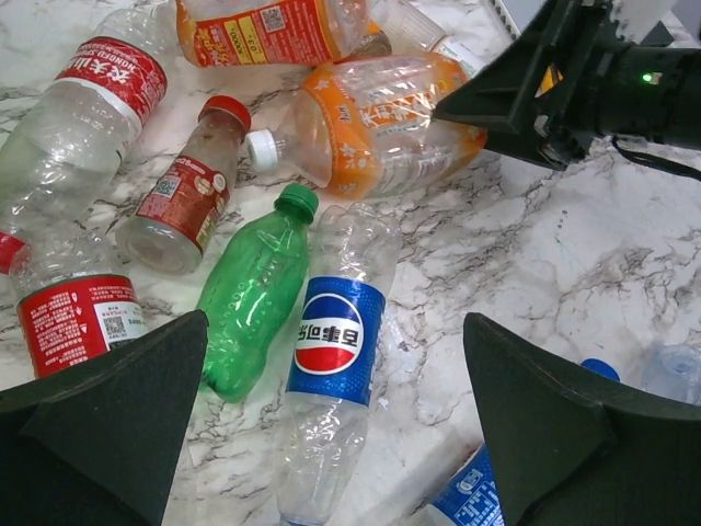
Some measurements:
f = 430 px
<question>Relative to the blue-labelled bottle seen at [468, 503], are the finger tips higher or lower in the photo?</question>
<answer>The finger tips are higher in the photo.</answer>
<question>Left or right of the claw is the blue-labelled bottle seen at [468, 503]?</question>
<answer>That's right.</answer>
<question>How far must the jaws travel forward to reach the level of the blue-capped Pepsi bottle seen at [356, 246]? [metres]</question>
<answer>The blue-capped Pepsi bottle seen at [356, 246] is 0.123m ahead.</answer>
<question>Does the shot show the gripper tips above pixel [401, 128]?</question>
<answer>No.</answer>
